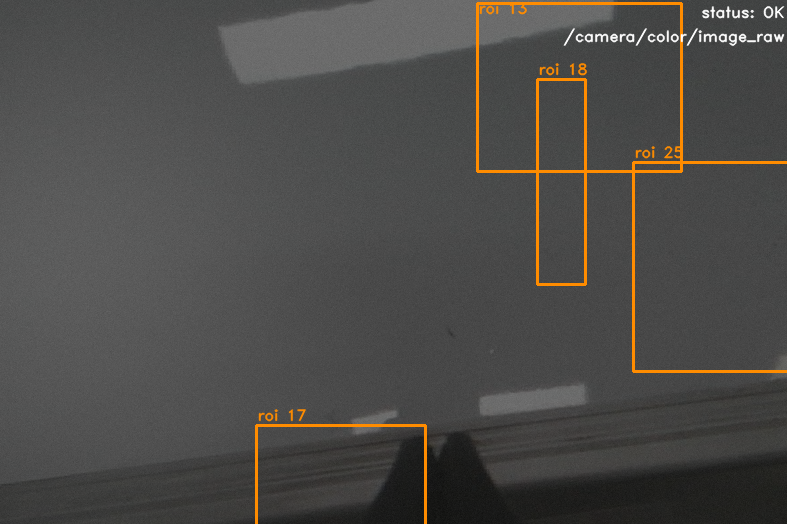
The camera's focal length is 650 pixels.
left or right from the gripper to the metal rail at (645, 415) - right
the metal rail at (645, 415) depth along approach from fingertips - 56mm
